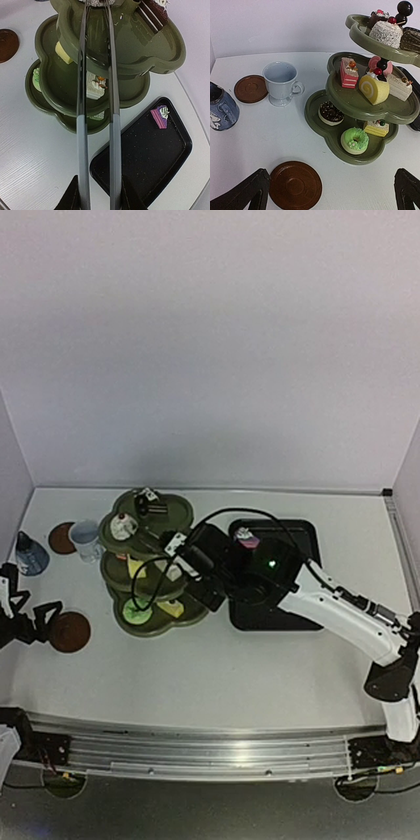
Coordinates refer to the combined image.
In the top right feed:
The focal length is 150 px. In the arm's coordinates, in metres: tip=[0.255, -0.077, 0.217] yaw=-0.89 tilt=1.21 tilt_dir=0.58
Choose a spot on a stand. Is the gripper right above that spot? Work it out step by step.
Stand: at (348, 96)
Going straight down, the gripper lands at: (304, 201)
Error right in the picture ≈ 0.051 m
Error up in the picture ≈ 0.175 m
Picture right, in the arm's axes = (cos(yaw), sin(yaw)) = (cos(-0.89), sin(-0.89)) = (0.629, -0.777)
Picture up, in the arm's axes = (-sin(yaw), cos(yaw)) = (0.777, 0.629)
Move = error right × picture right + error up × picture up = 0.051 × (0.629, -0.777) + 0.175 × (0.777, 0.629) = (0.168, 0.070) m
Target = tip + move = (0.255, -0.077) + (0.168, 0.070) = (0.423, -0.007) m
Length of the move = √(0.168² + 0.070²) = 0.182 m
Lined up (within 0.02 m)? 0.182 ≥ 0.02, so no
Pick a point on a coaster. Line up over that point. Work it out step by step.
Coaster: at (295, 186)
Going straight down, the gripper lands at: (304, 201)
Error right in the picture ≈ -0.020 m
Error up in the picture ≈ 0.031 m
Picture right, in the arm's axes = (cos(yaw), sin(yaw)) = (cos(-0.89), sin(-0.89)) = (0.629, -0.777)
Picture up, in the arm's axes = (-sin(yaw), cos(yaw)) = (0.777, 0.629)
Move = error right × picture right + error up × picture up = -0.020 × (0.629, -0.777) + 0.031 × (0.777, 0.629) = (0.012, 0.035) m
Target = tip + move = (0.255, -0.077) + (0.012, 0.035) = (0.267, -0.042) m
Length of the move = √(0.012² + 0.035²) = 0.037 m
Lined up to begin with (within 0.02 m)? 0.037 ≥ 0.02, so no
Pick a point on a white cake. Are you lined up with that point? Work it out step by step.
White cake: at (386, 33)
Going straight down, the gripper lands at: (304, 201)
Error right in the picture ≈ 0.069 m
Error up in the picture ≈ 0.184 m
Picture right, in the arm's axes = (cos(yaw), sin(yaw)) = (cos(-0.89), sin(-0.89)) = (0.629, -0.777)
Picture up, in the arm's axes = (-sin(yaw), cos(yaw)) = (0.777, 0.629)
Move = error right × picture right + error up × picture up = 0.069 × (0.629, -0.777) + 0.184 × (0.777, 0.629) = (0.186, 0.062) m
Target = tip + move = (0.255, -0.077) + (0.186, 0.062) = (0.441, -0.015) m
Length of the move = √(0.186² + 0.062²) = 0.196 m
Lined up (within 0.02 m)? 0.196 ≥ 0.02, so no
